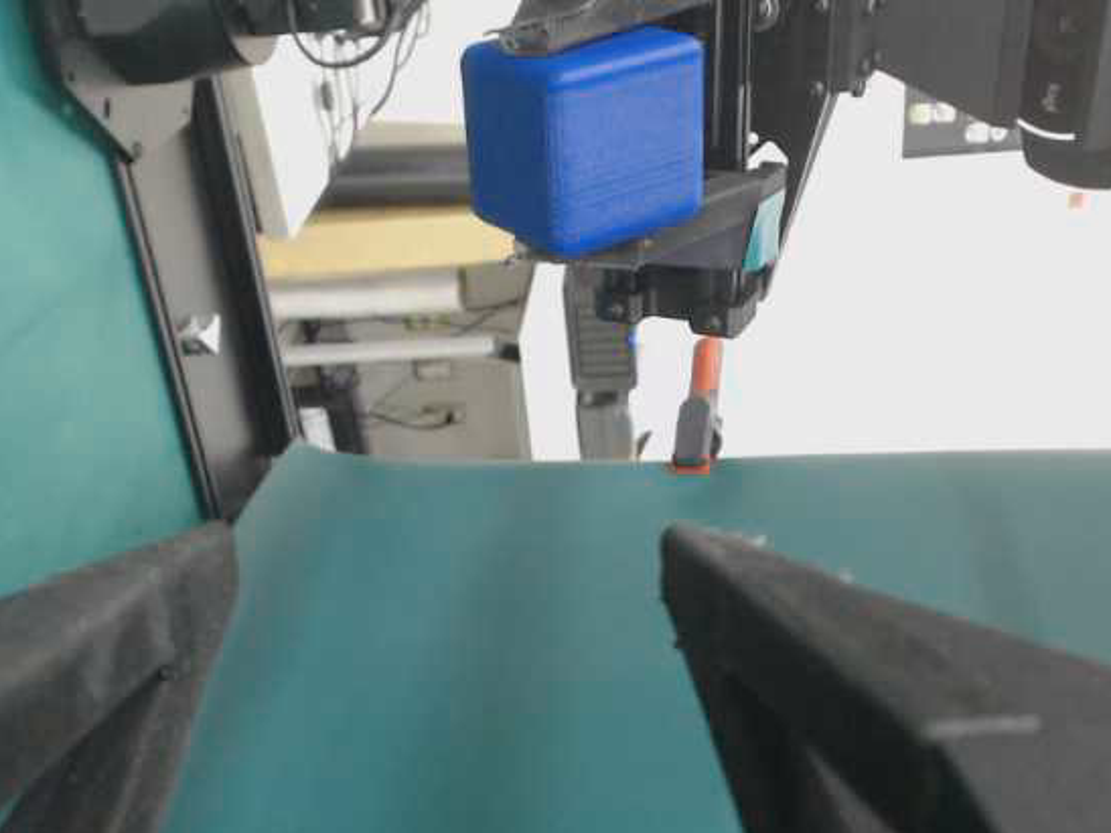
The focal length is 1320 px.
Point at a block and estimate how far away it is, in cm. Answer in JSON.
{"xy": [586, 134], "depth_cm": 26.7}
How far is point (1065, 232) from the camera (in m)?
2.30
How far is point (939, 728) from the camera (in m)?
0.09
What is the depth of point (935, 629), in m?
0.11
